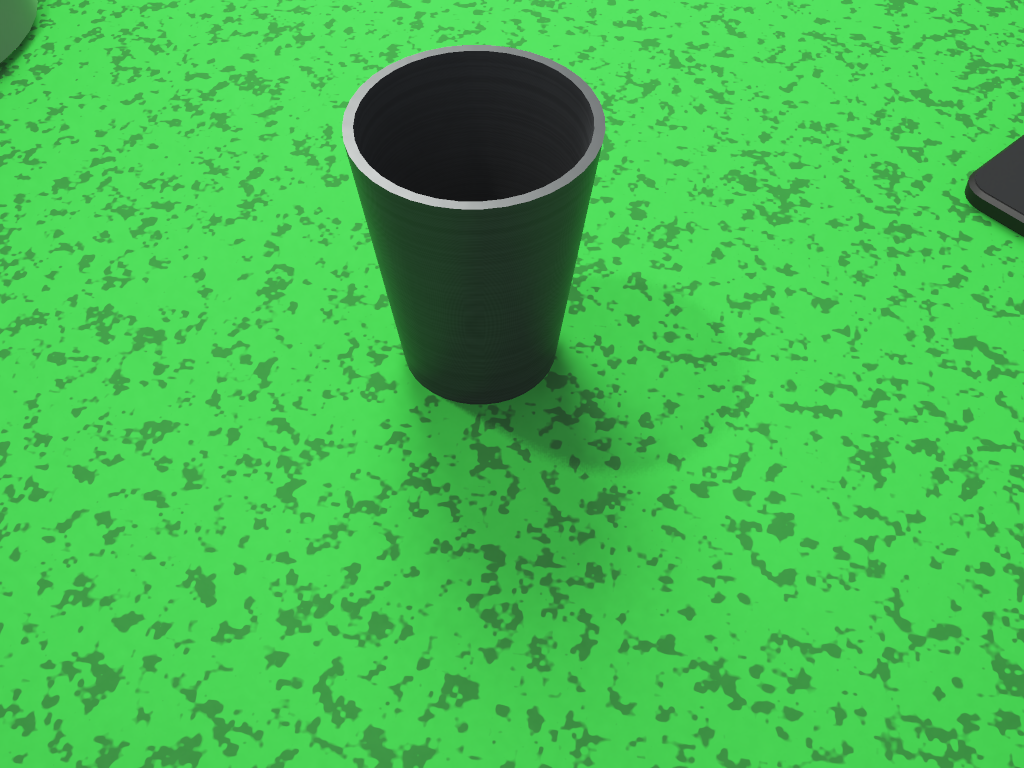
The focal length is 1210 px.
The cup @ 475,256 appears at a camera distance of 32 cm.
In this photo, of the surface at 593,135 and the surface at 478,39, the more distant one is the surface at 478,39.
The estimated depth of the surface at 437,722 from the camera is 31 cm.
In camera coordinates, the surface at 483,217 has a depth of 31 cm.
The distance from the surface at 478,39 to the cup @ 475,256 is 22 cm.
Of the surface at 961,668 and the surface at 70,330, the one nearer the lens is the surface at 961,668.
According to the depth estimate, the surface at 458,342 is 35 cm from the camera.
